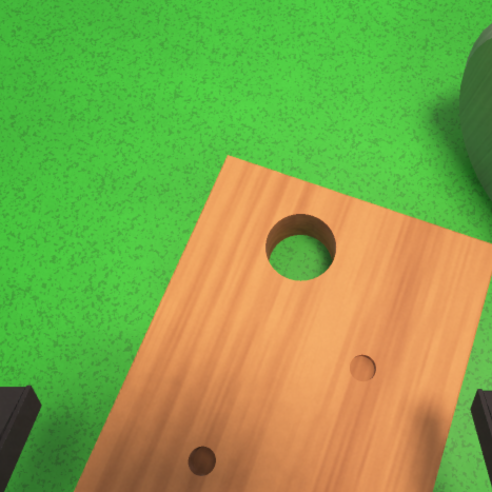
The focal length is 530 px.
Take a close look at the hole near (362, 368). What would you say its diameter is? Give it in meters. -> 0.008
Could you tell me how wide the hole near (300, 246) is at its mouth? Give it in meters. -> 0.022
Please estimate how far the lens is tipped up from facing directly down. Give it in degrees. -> 19
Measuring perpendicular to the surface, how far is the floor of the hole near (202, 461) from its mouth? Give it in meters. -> 0.008
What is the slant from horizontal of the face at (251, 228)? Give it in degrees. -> 0
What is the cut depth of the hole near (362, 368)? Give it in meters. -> 0.004
